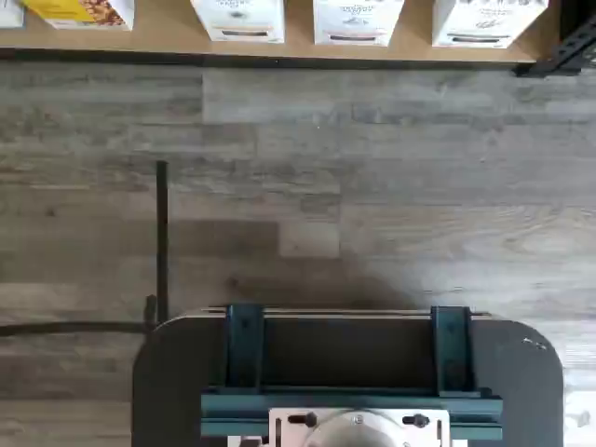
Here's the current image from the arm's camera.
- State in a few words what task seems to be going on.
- Possibly handling boxes on a shelf
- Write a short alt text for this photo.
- A view from above of a dark gripper over a grey wood-look floor, with a row of cartons on a shelf.
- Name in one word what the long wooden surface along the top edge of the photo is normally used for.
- Storage
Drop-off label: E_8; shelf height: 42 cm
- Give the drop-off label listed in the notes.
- The drop-off label is E_8.
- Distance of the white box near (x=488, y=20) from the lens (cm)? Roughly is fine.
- 79 cm
